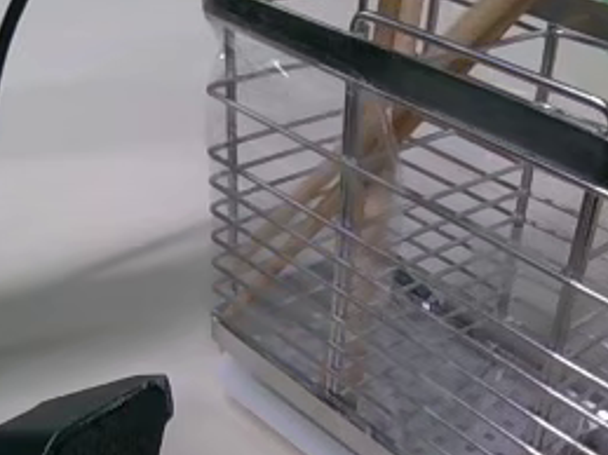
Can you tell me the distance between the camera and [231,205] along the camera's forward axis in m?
0.30

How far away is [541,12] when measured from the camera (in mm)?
236

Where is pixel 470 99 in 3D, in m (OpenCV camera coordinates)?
(0.032, -0.024, 0.183)

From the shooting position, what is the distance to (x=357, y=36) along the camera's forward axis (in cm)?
20.5

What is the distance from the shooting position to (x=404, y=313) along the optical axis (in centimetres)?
25.4

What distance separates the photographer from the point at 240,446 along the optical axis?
0.32m

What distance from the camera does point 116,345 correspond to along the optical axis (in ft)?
1.18

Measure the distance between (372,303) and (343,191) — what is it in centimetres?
3.6

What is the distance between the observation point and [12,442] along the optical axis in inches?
2.95

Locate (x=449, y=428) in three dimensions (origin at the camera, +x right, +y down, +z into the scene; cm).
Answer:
(4.1, 5.6, 25.2)

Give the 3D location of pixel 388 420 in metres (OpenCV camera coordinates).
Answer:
(0.025, 0.058, 0.269)

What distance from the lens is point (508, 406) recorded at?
0.768ft

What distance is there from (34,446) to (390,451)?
206 mm

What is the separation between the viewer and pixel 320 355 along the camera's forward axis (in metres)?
0.29
